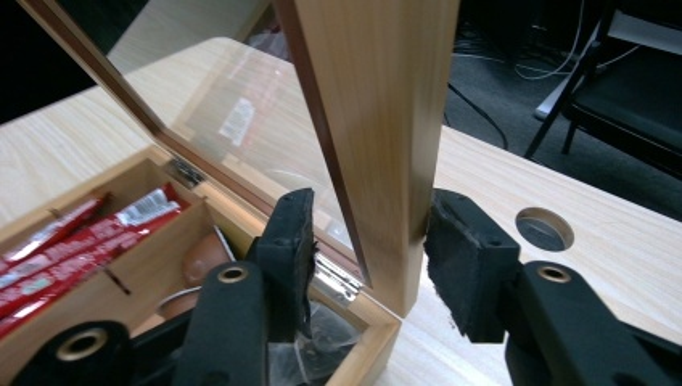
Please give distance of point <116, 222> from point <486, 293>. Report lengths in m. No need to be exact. 0.24 metres.
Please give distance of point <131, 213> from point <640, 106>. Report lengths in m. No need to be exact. 1.04 metres.
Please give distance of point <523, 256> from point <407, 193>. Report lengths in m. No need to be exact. 0.27 metres.
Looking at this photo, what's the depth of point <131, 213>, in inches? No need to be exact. 9 inches.
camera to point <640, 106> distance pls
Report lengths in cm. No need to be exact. 81 centimetres.
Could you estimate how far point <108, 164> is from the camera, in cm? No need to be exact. 36 centimetres.
